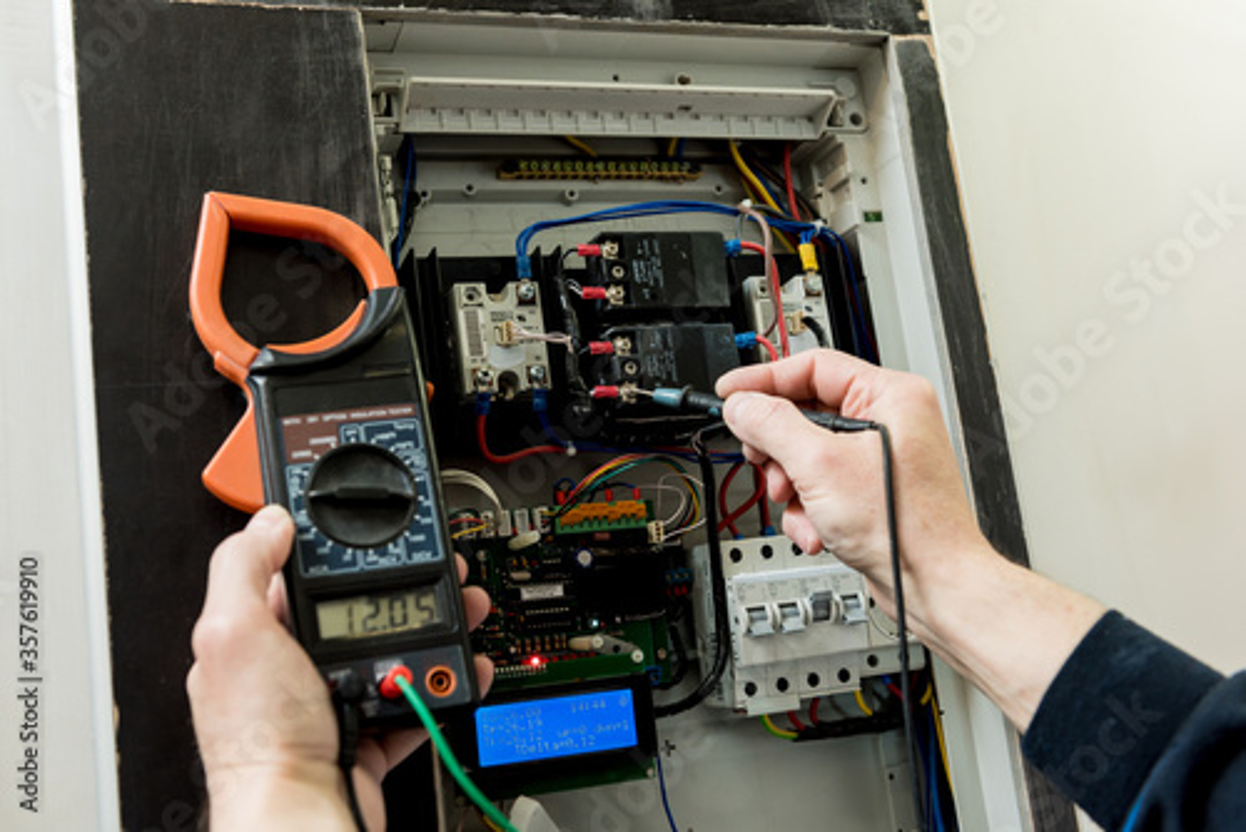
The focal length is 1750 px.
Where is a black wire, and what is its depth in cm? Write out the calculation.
Location: (713, 589)
Edge pixels: (703, 701), (716, 424)
Size in pixels = √((716 - 703)² + (701 - 424)²) = 277 px
Actual size ≈ 14.4 cm
Depth = focal length × actual size / size in pixels = 1750 × 14.4 / 277 = 91.0 cm
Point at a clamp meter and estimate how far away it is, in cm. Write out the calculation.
Location: (345, 469)
Edge pixels: (260, 200), (414, 718)
Size in pixels = √((414 - 260)² + (718 - 200)²) = 540 px
Actual size ≈ 22.4 cm
Depth = focal length × actual size / size in pixels = 1750 × 22.4 / 540 = 72.6 cm
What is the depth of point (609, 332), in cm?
90.9
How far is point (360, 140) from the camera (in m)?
0.814
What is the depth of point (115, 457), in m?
0.751
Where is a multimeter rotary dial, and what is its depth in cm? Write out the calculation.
Location: (362, 496)
Edge pixels: (307, 486), (417, 506)
Size in pixels = √((417 - 307)² + (506 - 486)²) = 112 px
Actual size ≈ 4.6 cm
Depth = focal length × actual size / size in pixels = 1750 × 4.6 / 112 = 71.9 cm
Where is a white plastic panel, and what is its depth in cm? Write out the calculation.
Location: (614, 108)
Edge pixels: (409, 103), (828, 113)
Size in pixels = √((828 - 409)² + (113 - 103)²) = 419 px
Actual size ≈ 22.2 cm
Depth = focal length × actual size / size in pixels = 1750 × 22.2 / 419 = 92.7 cm
